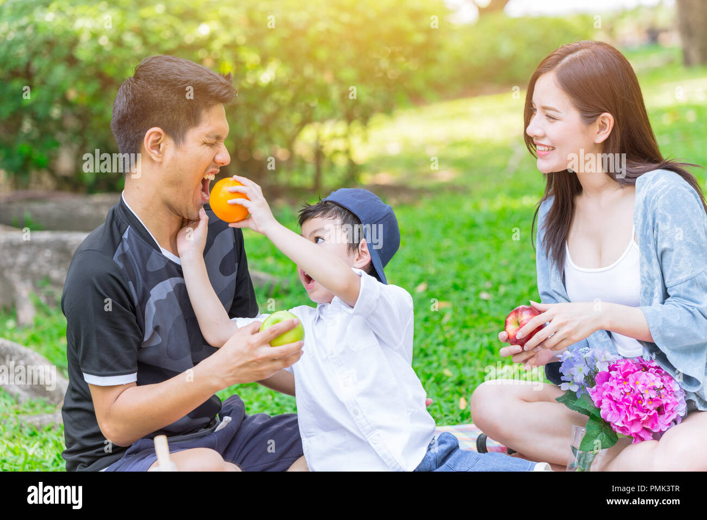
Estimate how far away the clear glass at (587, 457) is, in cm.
291.2
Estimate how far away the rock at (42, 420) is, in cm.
408.6
